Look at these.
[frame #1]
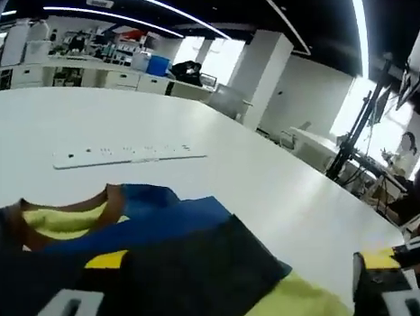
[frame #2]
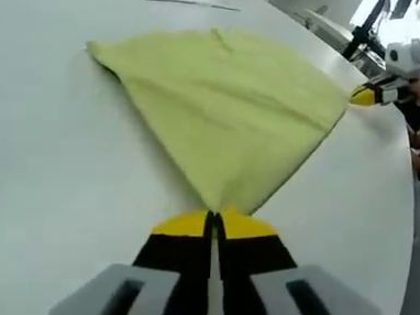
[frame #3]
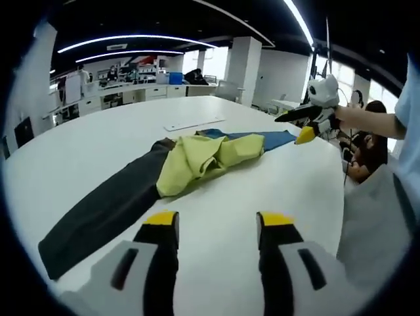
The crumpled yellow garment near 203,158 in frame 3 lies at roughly 26 cm from the camera.
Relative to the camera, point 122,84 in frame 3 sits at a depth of 370 cm.
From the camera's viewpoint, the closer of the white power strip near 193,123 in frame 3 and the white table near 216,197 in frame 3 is the white table.
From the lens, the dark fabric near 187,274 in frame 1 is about 13 cm away.
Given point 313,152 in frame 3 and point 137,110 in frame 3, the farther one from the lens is point 137,110 in frame 3.
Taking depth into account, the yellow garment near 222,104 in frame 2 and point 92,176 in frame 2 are 12 cm apart.
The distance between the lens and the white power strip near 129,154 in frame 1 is 30 cm.
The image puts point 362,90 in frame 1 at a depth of 330 cm.
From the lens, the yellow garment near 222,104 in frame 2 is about 20 cm away.
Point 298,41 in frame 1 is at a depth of 357 cm.
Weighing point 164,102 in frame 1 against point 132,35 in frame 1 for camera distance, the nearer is point 164,102 in frame 1.
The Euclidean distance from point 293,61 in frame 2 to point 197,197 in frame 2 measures 34 cm.
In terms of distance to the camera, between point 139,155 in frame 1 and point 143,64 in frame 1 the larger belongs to point 143,64 in frame 1.
